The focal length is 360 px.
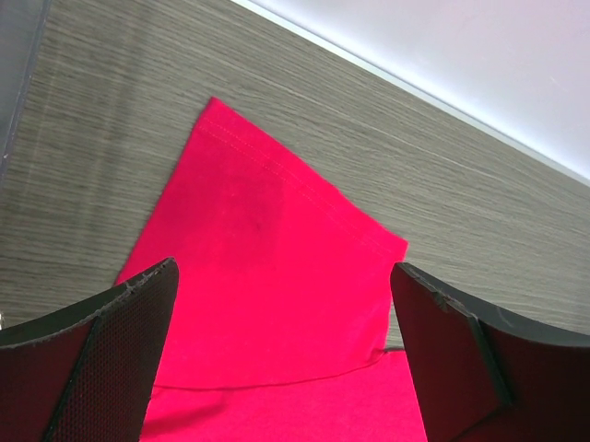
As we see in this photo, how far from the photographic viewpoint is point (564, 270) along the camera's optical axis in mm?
413

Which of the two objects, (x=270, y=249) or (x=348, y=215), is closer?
(x=270, y=249)

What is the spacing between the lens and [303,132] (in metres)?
0.262

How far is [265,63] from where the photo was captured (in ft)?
0.814

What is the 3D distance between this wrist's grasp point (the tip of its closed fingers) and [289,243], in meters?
0.108

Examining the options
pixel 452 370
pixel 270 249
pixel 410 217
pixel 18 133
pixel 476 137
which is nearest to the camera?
pixel 452 370

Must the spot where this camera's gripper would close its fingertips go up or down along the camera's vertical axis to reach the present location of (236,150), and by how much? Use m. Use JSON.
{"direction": "up", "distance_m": 0.066}

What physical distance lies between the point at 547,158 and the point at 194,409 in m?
0.427

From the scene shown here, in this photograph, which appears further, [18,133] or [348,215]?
[348,215]

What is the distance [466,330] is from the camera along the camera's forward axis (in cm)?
8.7

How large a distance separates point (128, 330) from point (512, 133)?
1.289ft

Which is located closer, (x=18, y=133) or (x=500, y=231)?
(x=18, y=133)

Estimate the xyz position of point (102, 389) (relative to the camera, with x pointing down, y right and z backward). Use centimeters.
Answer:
(4.1, -4.7, -8.7)

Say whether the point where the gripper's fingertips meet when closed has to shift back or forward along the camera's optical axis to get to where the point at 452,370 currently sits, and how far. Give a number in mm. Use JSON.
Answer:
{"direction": "back", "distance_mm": 54}

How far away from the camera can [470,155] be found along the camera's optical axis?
1.116 feet

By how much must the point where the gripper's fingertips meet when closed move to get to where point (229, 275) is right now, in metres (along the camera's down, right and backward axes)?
(0.017, -0.041, -0.089)

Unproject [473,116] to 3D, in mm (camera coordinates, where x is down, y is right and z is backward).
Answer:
(-102, 170, -343)

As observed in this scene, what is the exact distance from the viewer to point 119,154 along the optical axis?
0.209 metres

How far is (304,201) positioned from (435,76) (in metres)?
0.154

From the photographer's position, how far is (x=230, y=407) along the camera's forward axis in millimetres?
237

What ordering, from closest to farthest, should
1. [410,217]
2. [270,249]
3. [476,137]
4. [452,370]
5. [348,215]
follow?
[452,370]
[270,249]
[348,215]
[410,217]
[476,137]

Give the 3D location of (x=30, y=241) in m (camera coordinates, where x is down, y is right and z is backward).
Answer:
(0.010, -0.141, -0.191)

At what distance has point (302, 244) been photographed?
0.860 ft

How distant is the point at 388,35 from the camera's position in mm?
257

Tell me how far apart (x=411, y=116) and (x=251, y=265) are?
0.186 metres

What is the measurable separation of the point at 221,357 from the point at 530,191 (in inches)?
13.95

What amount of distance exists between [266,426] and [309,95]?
0.237 metres
